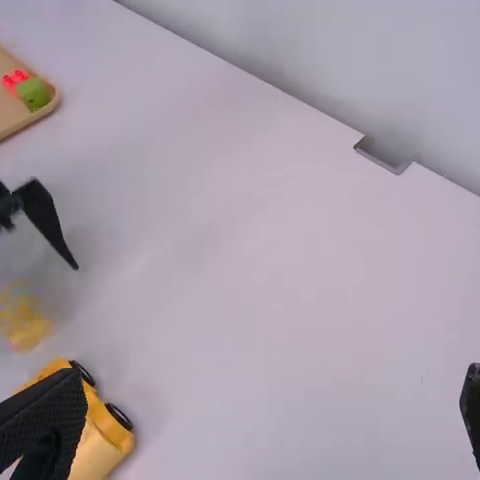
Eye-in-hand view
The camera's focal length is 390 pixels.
### left/right + up/down from the gripper's centerline to the yellow car at (x=106, y=442)
In m, please. Digits only. Positive means right and down.
-0.111, 0.162

### How much further along its pointing direction must the tool tip go to reach the level of the yellow car at (x=106, y=442)? In m, please. Digits only.
0.107

